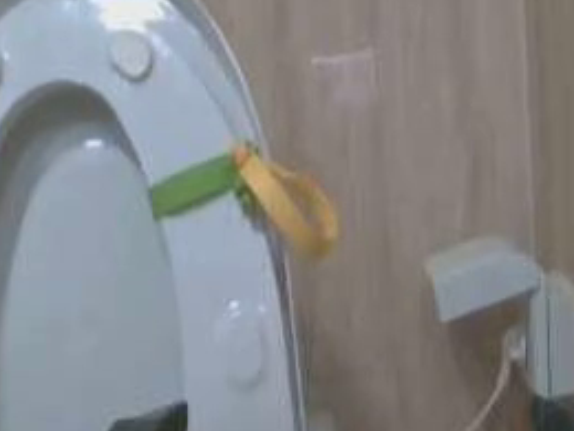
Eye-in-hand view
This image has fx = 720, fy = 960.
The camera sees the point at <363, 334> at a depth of 37 in.
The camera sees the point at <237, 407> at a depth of 21 in.
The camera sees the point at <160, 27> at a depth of 25 in.
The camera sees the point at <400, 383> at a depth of 37 in.
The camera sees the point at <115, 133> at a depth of 26 in.
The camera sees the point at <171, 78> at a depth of 24 in.
